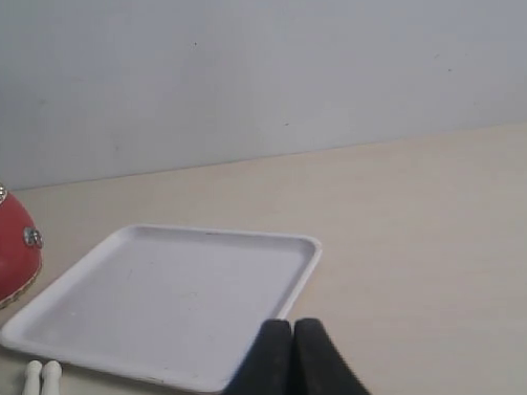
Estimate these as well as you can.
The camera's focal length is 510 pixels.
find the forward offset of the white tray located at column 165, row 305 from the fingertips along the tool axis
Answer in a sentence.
Along the tool axis, the white tray located at column 165, row 305 sits beyond the tool tip by 31.5 centimeters.
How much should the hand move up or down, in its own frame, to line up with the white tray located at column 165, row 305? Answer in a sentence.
For the arm to point straight at the white tray located at column 165, row 305, its up/down shift in the gripper's frame is 17.0 centimeters down.
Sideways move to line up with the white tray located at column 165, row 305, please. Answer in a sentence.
Relative to the jaws, the side-to-side position of the white tray located at column 165, row 305 is 11.0 centimeters left.
